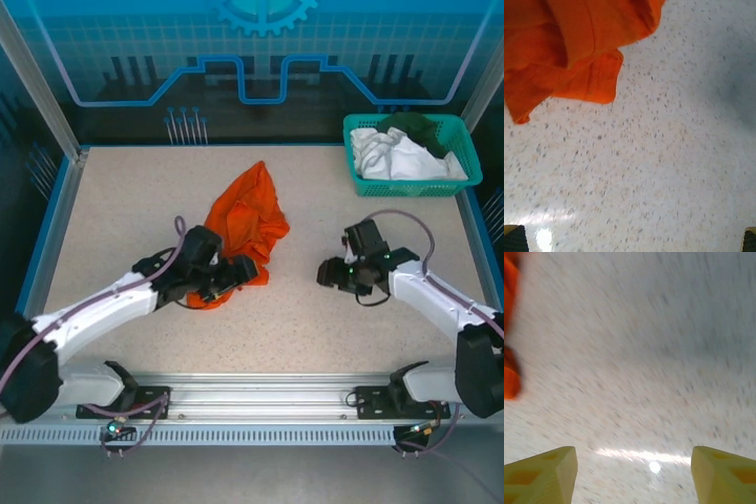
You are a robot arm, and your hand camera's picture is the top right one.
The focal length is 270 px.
> Please estimate how far the orange t-shirt at 510,42 lies ahead of the gripper tips along its pointing axis. [centimetres]
Approx. 6.9 centimeters.
> pointing at the orange t-shirt at 510,42: required horizontal and vertical move
[centimetres]
Left: 6.0 centimeters / up: 5.5 centimeters.
